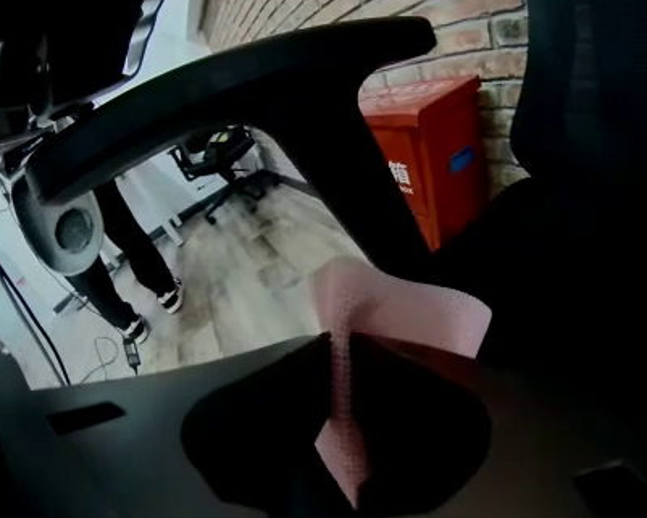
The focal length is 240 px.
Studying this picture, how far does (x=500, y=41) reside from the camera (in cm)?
26.9

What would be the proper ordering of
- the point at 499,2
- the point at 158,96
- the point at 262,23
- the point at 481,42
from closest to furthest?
the point at 158,96 → the point at 499,2 → the point at 481,42 → the point at 262,23

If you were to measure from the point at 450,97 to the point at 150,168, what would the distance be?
268.5 centimetres

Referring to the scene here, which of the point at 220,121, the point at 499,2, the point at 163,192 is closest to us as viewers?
the point at 220,121

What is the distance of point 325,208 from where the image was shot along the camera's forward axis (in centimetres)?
146.6

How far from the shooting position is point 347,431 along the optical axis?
11.7 centimetres

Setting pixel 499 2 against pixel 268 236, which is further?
pixel 268 236

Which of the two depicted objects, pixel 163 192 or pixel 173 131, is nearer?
pixel 173 131

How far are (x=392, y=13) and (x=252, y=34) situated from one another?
3.359ft

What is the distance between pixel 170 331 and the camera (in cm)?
114.1

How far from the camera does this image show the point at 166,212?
232.8 cm

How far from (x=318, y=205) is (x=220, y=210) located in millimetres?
1231

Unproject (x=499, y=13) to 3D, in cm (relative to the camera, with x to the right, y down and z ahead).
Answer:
(31.4, -42.1, 23.2)

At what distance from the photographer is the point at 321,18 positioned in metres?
0.565

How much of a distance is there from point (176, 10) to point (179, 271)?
7.420 ft

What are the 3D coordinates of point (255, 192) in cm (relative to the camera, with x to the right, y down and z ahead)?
(-63.3, -59.3, 216.4)

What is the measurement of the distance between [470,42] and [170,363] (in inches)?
57.38

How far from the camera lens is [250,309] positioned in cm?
104.6

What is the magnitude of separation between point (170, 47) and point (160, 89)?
2.834 m

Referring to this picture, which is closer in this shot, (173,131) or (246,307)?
(173,131)

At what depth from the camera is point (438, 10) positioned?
312 millimetres

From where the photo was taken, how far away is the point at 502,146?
423mm

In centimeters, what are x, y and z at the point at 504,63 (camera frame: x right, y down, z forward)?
(34.5, -35.6, 29.7)
